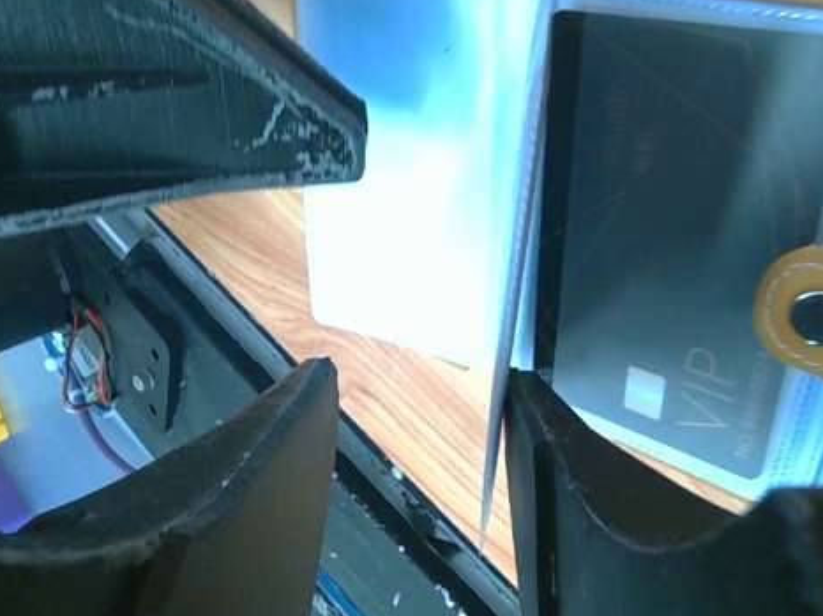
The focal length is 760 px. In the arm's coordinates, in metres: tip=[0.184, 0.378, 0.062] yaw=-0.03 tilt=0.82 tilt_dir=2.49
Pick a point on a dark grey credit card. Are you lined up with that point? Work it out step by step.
Dark grey credit card: pixel (696, 203)
Spot straight below the gripper: (523, 315)
Offset right in the picture ~ 0.036 m
Offset up in the picture ~ 0.034 m
Picture right, in the arm's axes = (cos(yaw), sin(yaw)) = (cos(-0.03), sin(-0.03)) = (1.000, -0.030)
Picture up, in the arm's axes = (-sin(yaw), cos(yaw)) = (0.030, 1.000)
Move = offset right * picture right + offset up * picture up = 0.036 * (1.000, -0.030) + 0.034 * (0.030, 1.000) = (0.037, 0.033) m
Target = tip + move = (0.184, 0.378) + (0.037, 0.033) = (0.221, 0.411) m
Length of the move = sqrt(0.037**2 + 0.033**2) = 0.050 m
Lined up (within 0.02 m)? 0.050 >= 0.02, so no
